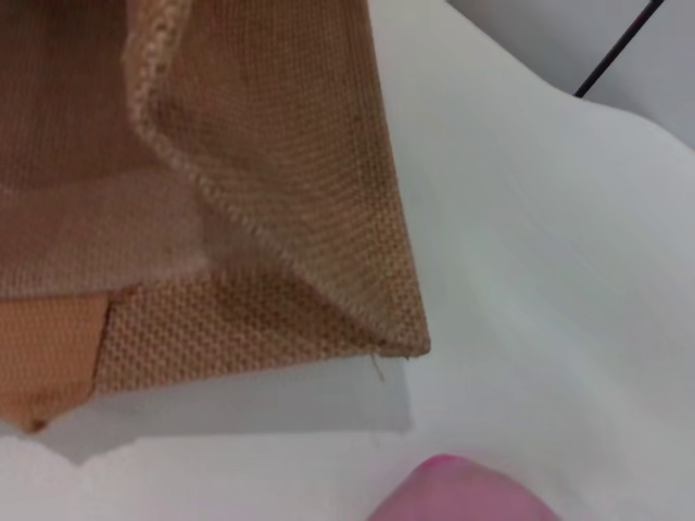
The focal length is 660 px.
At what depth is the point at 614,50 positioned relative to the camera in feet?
0.96

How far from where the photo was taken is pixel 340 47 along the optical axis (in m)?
0.23

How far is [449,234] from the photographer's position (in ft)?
0.84

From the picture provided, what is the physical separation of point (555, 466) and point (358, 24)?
0.562ft

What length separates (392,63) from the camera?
286 millimetres

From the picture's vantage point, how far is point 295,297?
0.605ft

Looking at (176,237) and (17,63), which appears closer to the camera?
(176,237)

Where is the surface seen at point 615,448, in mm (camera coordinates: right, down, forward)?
(92, 66, 234)

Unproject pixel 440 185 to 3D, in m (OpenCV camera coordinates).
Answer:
(0.035, -0.031, 0.265)

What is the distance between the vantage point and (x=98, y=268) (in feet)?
0.65

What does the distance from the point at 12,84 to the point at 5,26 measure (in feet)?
0.09

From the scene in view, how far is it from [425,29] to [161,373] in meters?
0.20

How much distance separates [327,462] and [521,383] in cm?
7.6

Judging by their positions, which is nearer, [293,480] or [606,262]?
[293,480]

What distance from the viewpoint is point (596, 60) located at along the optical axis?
0.990ft

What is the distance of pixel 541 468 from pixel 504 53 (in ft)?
0.60

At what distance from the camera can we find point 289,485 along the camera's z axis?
208 mm

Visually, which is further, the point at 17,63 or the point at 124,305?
the point at 17,63

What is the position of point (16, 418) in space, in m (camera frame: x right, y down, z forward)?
(-0.092, 0.043, 0.181)

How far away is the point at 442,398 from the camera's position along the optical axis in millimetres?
229
